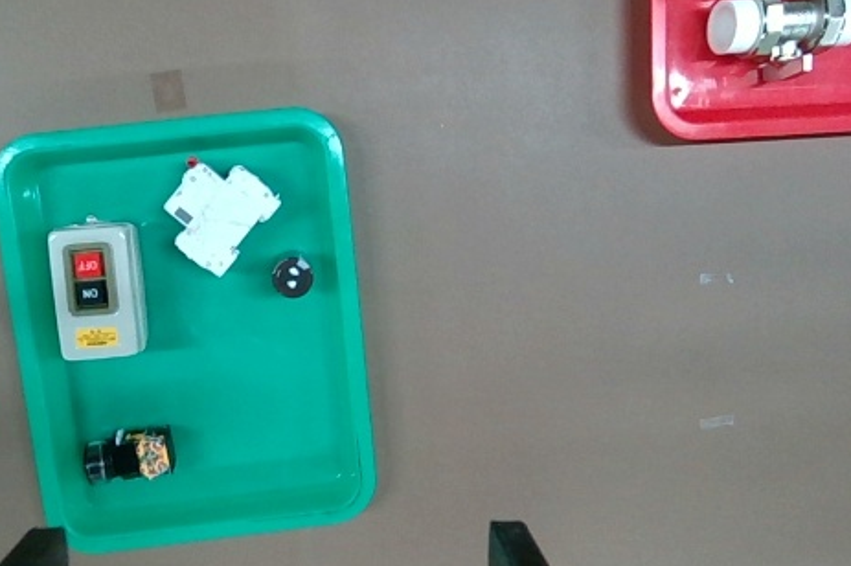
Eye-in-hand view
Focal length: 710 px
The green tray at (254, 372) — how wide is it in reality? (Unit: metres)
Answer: That'd be about 0.261 m.
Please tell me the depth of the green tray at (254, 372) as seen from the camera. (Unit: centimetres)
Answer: Around 58.5 cm.
